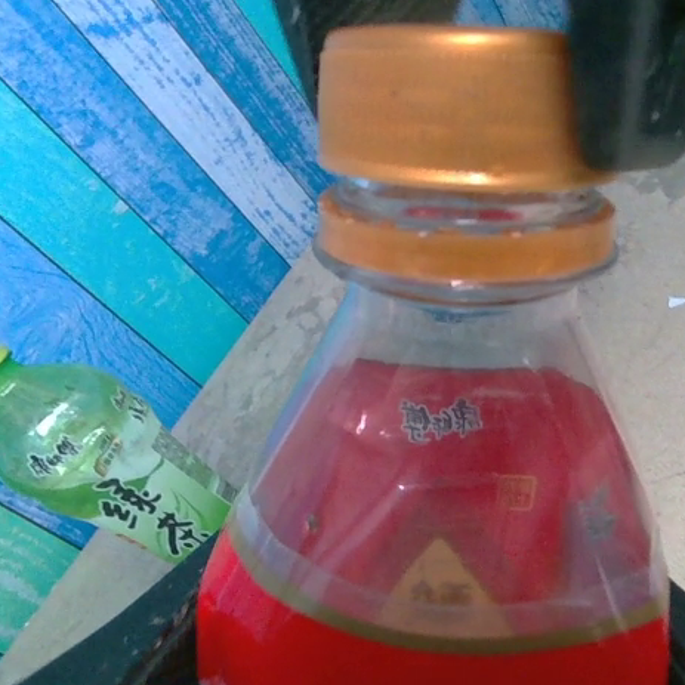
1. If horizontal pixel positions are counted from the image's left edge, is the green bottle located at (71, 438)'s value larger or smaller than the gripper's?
Smaller.
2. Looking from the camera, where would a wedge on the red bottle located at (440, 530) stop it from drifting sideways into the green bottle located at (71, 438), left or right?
Left.
